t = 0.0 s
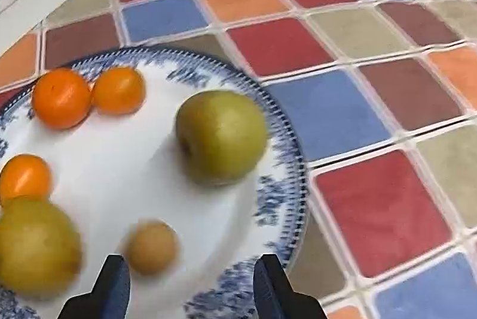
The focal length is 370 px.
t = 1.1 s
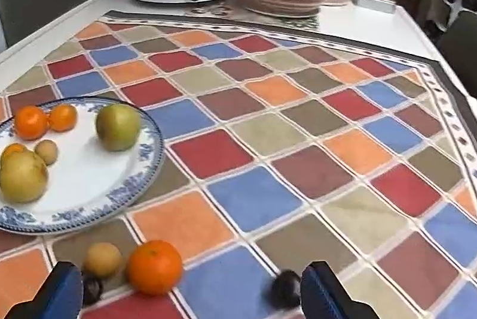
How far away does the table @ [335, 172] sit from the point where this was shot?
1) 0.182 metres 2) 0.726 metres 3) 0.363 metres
3) 0.363 metres
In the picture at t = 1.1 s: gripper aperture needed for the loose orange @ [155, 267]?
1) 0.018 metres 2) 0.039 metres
2) 0.039 metres
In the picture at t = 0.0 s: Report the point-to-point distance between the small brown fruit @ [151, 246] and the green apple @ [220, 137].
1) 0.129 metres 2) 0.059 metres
2) 0.059 metres
